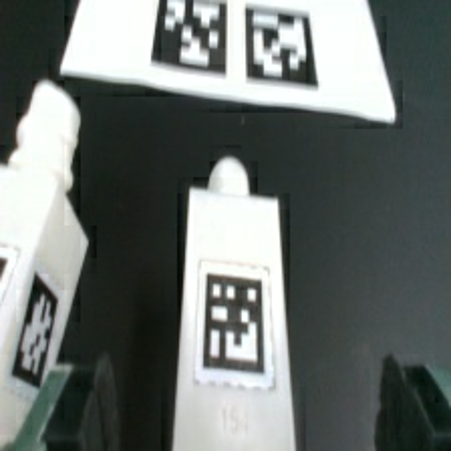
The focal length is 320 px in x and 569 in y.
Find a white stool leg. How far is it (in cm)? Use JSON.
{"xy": [238, 292], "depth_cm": 11.0}
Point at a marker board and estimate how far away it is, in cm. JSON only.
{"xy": [222, 51], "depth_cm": 21.6}
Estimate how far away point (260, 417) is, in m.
0.10
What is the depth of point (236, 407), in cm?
9.5
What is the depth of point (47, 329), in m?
0.12
